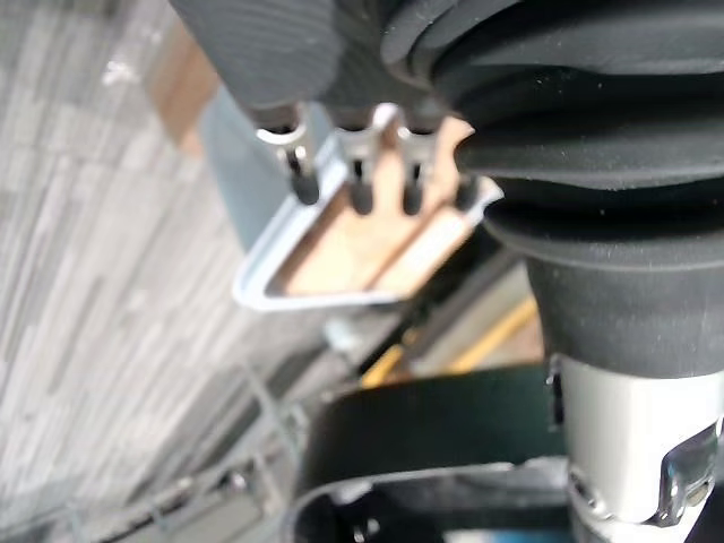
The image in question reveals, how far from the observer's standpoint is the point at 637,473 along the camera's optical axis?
0.113 m

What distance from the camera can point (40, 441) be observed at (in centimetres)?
130.4

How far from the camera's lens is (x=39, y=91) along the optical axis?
0.549 meters

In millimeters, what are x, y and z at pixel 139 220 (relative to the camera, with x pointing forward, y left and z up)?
(852, 583, 156)

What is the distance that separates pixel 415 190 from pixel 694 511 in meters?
0.189

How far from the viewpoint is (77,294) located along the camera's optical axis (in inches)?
35.76

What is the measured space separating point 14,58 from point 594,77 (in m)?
0.792

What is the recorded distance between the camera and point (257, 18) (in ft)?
0.248

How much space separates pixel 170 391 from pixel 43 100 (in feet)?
4.736

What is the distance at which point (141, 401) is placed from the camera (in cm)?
155.1

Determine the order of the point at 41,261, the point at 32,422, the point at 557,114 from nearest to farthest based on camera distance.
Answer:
the point at 557,114 < the point at 41,261 < the point at 32,422

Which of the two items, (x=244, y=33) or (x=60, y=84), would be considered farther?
(x=60, y=84)

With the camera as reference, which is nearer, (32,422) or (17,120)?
(17,120)

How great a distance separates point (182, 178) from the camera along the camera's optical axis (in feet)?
2.742

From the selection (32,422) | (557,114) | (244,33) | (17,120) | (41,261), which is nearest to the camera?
(557,114)

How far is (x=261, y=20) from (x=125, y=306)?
47.87 inches

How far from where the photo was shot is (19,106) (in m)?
0.548

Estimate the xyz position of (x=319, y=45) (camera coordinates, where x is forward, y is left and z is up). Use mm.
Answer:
(86, 14, 59)

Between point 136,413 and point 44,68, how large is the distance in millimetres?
1557

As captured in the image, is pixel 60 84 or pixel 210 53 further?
pixel 60 84

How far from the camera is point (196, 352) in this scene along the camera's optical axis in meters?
1.521

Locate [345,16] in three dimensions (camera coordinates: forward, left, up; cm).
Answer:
(7.6, 0.6, 5.9)

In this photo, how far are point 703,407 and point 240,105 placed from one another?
16.4cm
